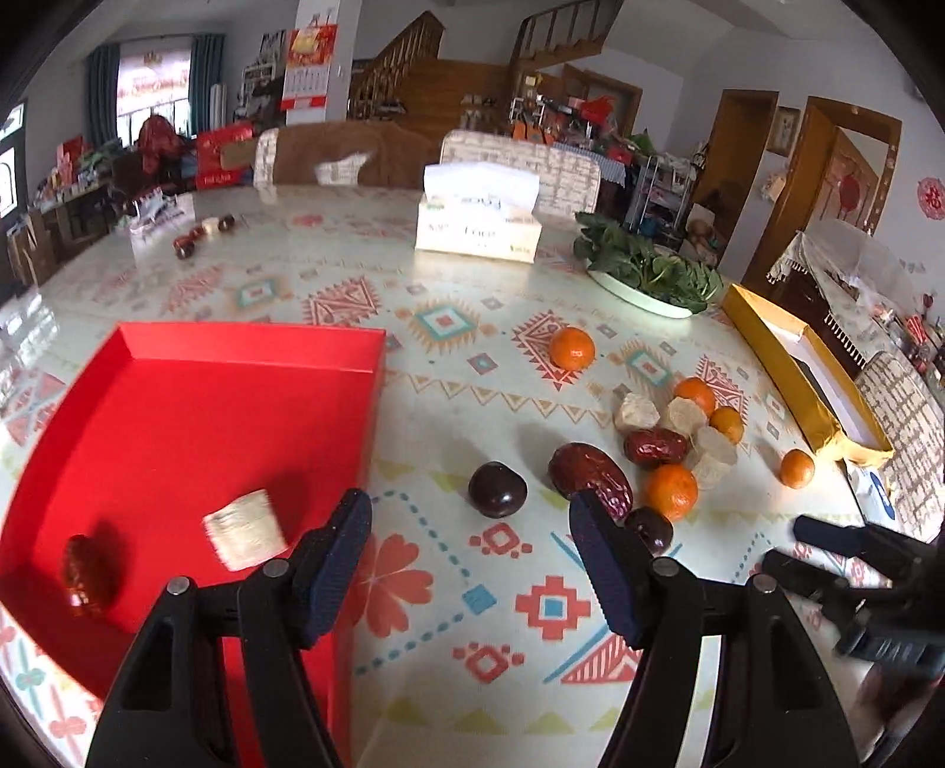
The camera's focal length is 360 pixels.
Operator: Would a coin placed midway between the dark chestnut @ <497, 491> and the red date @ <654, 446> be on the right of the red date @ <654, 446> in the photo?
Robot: No.
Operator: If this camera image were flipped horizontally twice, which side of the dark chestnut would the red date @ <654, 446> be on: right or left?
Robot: Right.
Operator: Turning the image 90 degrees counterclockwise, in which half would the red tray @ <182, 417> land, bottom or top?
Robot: Bottom.
